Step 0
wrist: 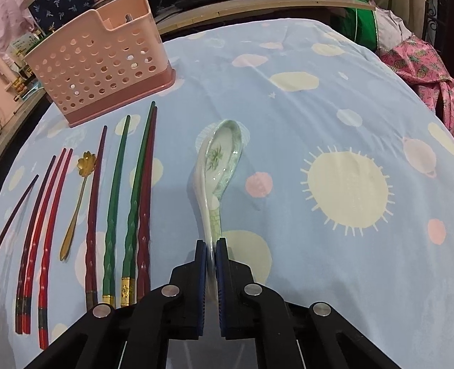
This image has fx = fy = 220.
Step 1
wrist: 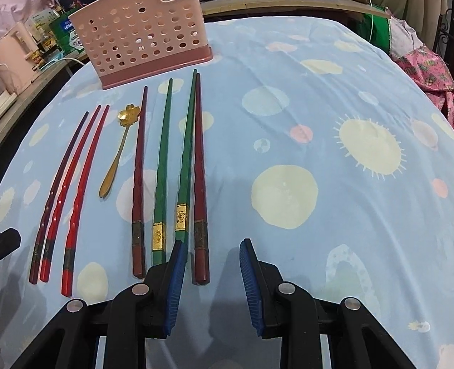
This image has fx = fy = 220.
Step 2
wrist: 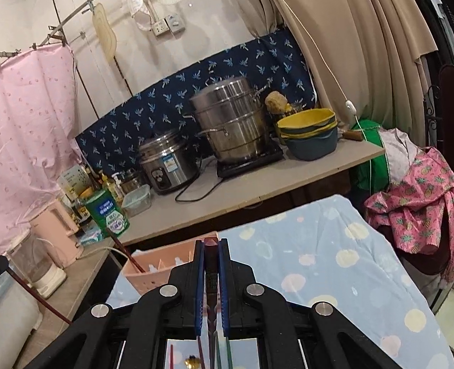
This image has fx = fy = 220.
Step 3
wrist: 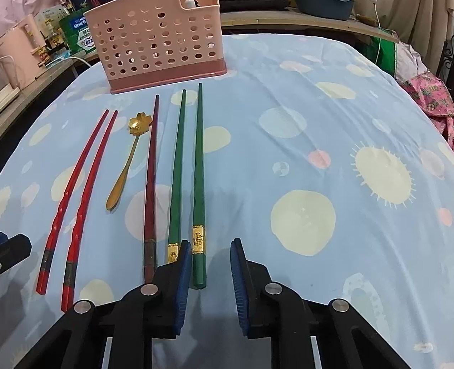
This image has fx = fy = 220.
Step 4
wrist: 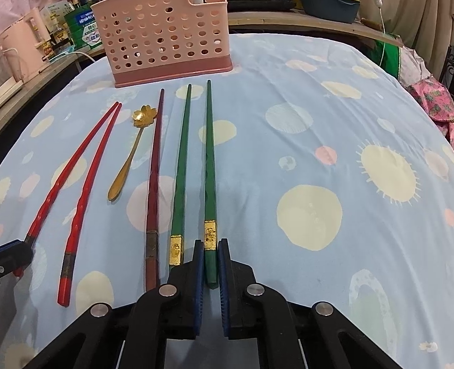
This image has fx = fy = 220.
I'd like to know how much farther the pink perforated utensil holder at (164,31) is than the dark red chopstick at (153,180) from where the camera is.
~0.07 m.
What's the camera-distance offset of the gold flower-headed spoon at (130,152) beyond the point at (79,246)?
~0.06 m.
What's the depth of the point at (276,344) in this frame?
~0.05 m.
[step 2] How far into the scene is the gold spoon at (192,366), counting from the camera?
~0.27 m.
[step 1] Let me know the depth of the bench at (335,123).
~0.17 m.
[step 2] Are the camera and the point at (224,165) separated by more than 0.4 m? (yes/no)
Yes.
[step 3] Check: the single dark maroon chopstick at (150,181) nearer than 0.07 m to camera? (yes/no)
No.
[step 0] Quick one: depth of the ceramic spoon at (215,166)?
~0.16 m.
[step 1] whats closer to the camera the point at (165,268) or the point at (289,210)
The point at (165,268).
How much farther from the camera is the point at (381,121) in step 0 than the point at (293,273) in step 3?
0.04 m.
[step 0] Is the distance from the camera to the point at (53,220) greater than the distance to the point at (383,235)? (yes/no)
Yes.
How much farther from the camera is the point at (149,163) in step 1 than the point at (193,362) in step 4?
0.09 m.
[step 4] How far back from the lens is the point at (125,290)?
~0.11 m.
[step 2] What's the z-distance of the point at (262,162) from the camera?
~0.87 m.
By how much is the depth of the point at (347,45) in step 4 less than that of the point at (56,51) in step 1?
0.21 m.
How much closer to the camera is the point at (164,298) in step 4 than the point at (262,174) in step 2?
0.76 m.
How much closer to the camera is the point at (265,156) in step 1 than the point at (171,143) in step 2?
0.81 m.
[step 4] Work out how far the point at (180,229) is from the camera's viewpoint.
~0.14 m.
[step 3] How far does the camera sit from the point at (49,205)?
~0.17 m.
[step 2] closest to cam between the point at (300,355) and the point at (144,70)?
The point at (300,355).
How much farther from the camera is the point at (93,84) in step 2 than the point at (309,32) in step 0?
0.83 m.
